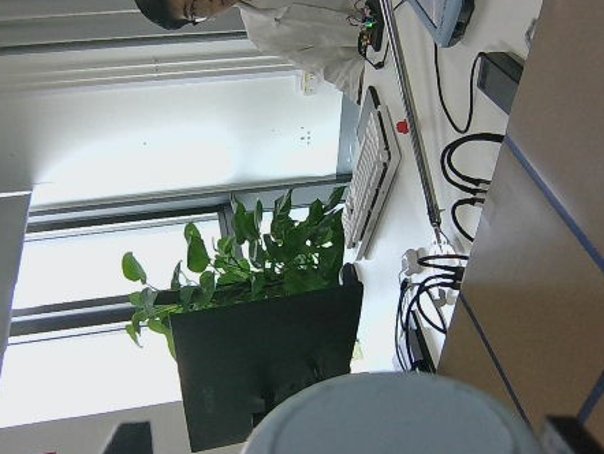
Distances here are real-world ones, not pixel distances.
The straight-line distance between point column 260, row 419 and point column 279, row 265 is 202.7 cm.
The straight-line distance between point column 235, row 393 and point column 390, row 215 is 46.2 cm.
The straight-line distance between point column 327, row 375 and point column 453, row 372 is 37.1 cm.
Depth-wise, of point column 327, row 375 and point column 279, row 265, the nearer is point column 327, row 375.
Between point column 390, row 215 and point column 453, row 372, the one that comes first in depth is point column 453, row 372.
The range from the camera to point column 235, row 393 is 117.4 cm.
